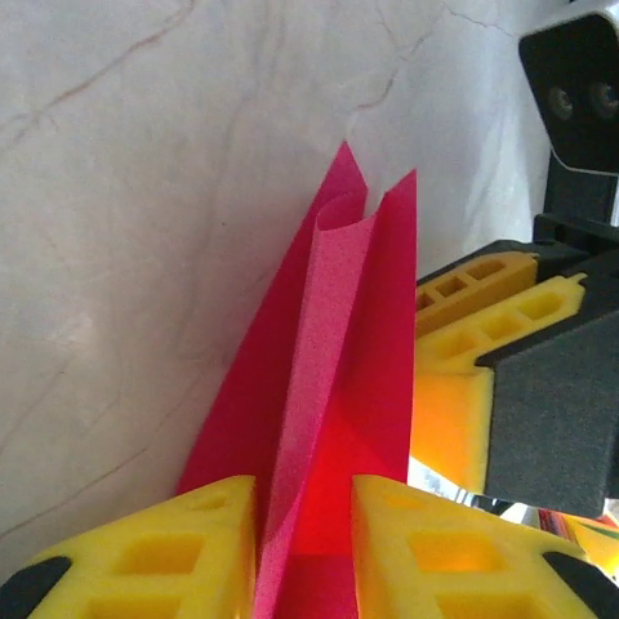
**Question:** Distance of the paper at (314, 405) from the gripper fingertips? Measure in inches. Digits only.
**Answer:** 0.7

